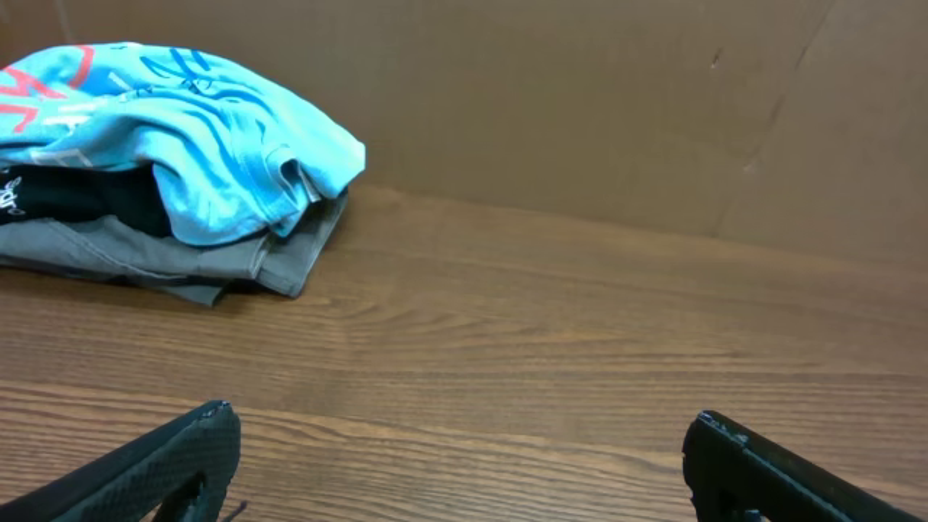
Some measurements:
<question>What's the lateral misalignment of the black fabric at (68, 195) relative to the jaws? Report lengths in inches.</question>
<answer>left 11.2 inches</answer>
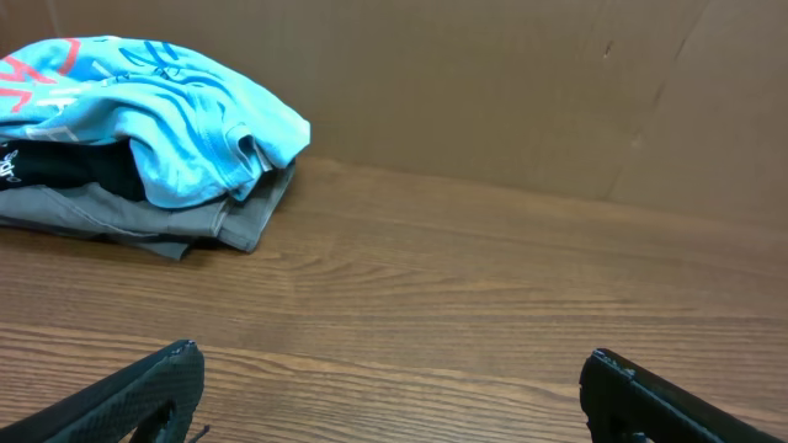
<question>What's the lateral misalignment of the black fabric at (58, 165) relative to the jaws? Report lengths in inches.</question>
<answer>left 11.2 inches</answer>
